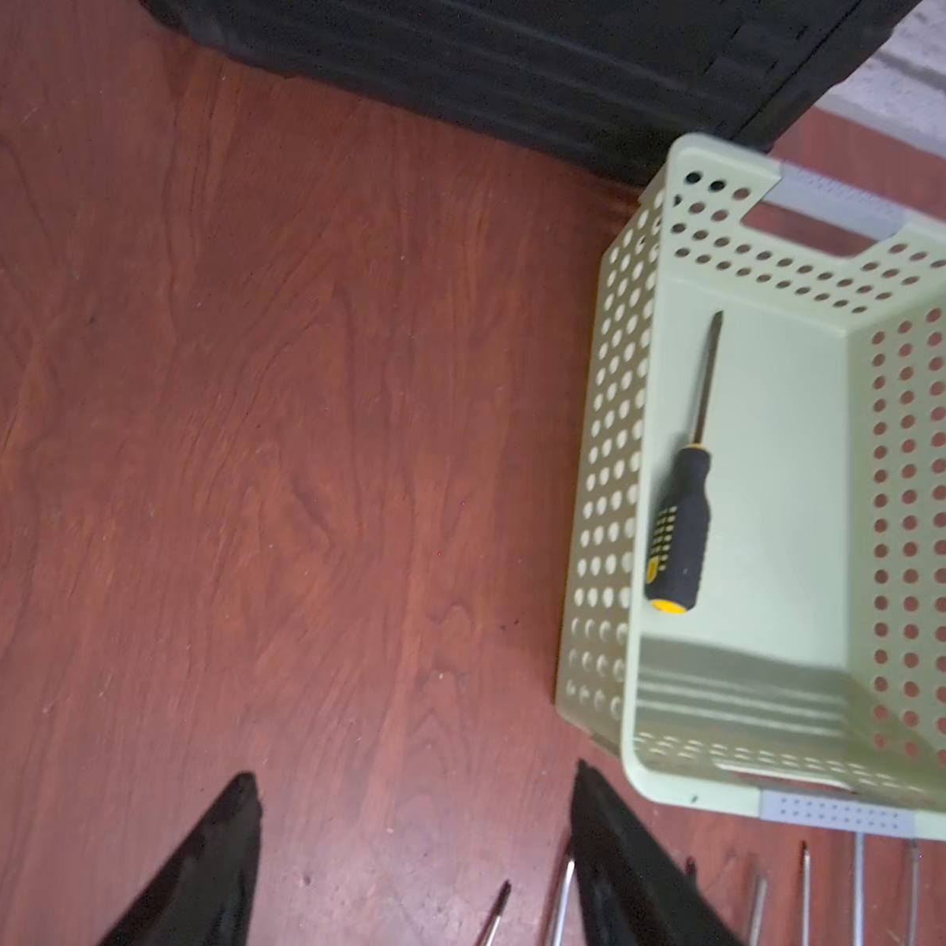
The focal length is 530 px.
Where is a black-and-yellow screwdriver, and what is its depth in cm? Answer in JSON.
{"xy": [682, 525], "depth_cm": 30.2}
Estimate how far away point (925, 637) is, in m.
0.290
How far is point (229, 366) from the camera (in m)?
0.294
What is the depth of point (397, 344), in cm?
31.4
